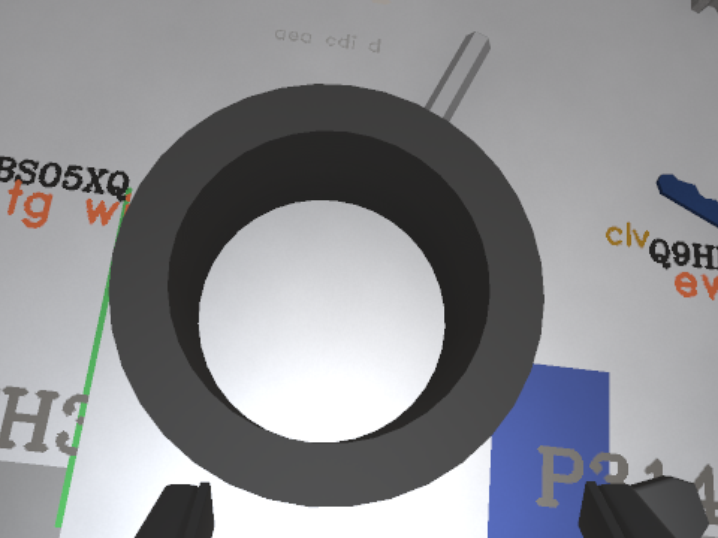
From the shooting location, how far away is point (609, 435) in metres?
0.194

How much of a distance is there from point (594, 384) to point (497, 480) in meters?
0.043

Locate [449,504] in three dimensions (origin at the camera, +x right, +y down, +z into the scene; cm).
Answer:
(2.6, 6.8, 18.5)

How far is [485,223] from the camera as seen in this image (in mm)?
156

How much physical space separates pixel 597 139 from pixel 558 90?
22 mm

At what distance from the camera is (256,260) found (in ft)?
0.649

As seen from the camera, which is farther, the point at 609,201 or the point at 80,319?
the point at 609,201

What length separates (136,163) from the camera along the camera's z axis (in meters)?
0.203

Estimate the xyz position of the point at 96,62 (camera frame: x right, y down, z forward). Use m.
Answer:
(-0.088, -0.070, 0.210)

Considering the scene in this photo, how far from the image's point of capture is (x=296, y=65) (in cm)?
21.7

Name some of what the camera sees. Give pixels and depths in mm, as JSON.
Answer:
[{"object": "plug", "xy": [675, 505], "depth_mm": 184}]

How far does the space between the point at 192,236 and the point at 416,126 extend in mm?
64

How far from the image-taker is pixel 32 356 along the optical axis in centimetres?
18.4

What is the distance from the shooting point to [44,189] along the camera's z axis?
19.7 centimetres

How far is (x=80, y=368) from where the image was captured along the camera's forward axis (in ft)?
0.605

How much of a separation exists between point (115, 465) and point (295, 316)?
0.218 feet
